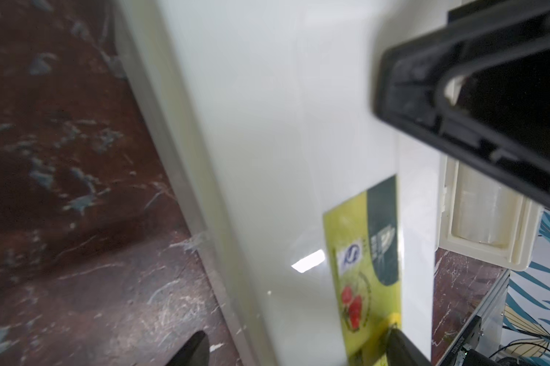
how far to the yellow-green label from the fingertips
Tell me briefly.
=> It's 34 mm.
